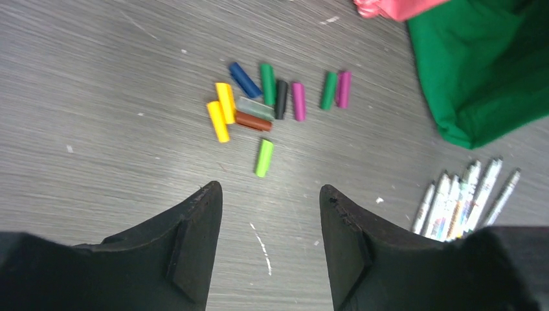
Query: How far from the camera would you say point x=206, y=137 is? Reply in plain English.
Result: As far as I can tell, point x=206, y=137 is 29.1cm from the camera.
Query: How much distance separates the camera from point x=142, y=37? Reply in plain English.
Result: The scene depth at point x=142, y=37 is 25.2cm.
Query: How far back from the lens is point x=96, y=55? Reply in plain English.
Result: Seen from the camera, point x=96, y=55 lies at a depth of 24.4cm.
